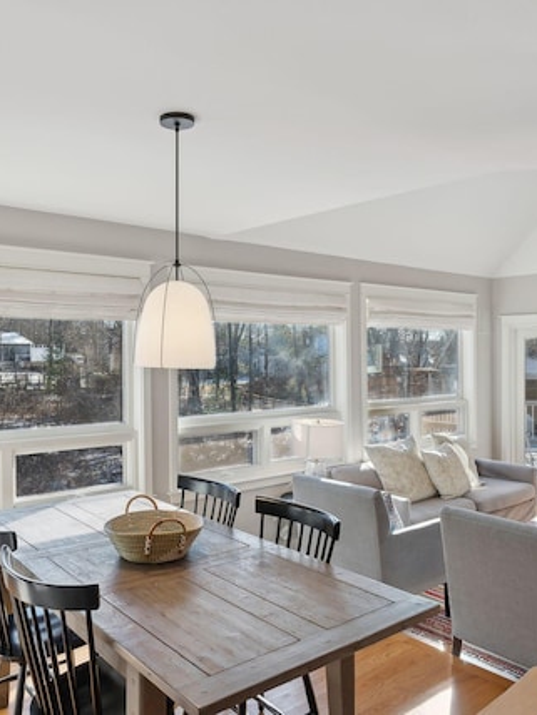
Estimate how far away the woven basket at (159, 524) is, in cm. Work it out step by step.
Edge pixels: (104, 529), (202, 529)
True span ~ 33.8 cm
Apparent span = 202 - 104 = 98 px
Focal length ~ 620 px
Distance from the camera = focal length * true span / apparent span = 620 * 33.8 / 98 = 213.8 cm
